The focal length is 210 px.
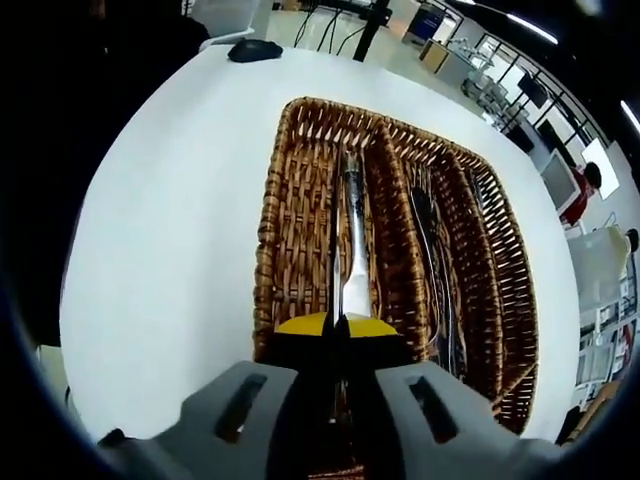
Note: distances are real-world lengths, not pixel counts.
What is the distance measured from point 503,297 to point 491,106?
17.082ft

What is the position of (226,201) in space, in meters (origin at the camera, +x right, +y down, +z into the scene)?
(-0.083, -0.019, 0.155)

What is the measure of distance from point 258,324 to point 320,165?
0.146m

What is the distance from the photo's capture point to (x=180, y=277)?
0.387 ft

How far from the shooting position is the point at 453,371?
0.424 feet

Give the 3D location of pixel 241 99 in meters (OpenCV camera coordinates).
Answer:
(-0.114, -0.160, 0.218)

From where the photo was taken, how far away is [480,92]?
10.052 feet

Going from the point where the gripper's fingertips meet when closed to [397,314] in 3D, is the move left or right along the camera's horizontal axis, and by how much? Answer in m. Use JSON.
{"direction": "right", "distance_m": 0.034}

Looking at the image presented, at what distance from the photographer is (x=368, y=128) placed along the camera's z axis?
0.611ft

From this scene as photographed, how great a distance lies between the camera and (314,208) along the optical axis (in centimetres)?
17.0

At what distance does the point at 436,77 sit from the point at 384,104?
458.7cm

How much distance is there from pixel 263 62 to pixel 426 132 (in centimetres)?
31.1

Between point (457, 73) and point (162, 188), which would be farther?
point (457, 73)

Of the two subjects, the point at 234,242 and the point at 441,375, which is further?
the point at 234,242

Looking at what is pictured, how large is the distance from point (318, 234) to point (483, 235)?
0.146 metres

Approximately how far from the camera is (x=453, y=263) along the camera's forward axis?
0.177m

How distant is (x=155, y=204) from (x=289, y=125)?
133 mm

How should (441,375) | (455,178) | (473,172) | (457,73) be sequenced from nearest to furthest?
(441,375) < (455,178) < (473,172) < (457,73)

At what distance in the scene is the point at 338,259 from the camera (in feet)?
0.501

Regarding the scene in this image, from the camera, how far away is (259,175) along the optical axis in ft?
0.573

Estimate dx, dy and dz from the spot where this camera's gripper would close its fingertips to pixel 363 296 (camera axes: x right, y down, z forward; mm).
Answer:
(13, -3, 19)

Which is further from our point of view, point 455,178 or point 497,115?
point 497,115

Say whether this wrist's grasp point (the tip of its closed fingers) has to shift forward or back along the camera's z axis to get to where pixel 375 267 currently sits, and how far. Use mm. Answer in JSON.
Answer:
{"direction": "forward", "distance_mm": 30}

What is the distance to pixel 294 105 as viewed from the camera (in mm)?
158

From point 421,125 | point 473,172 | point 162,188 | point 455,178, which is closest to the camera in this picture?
point 162,188

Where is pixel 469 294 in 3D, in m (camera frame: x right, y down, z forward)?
(0.126, 0.063, 0.155)

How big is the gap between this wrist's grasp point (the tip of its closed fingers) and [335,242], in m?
0.052
